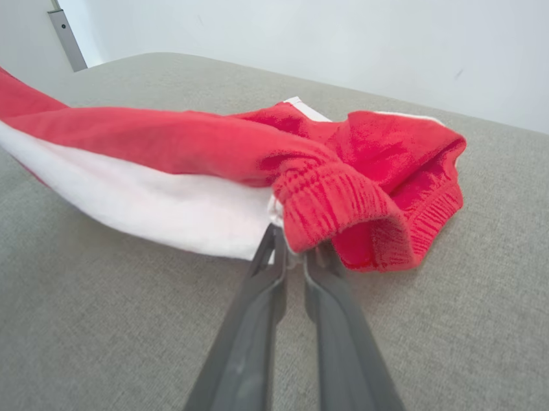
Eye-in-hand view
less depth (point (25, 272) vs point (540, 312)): point (540, 312)
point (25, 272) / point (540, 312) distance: 12.4 inches
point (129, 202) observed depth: 6.4 inches
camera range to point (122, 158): 6.6 inches
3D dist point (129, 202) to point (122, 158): 0.9 inches
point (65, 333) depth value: 7.3 inches
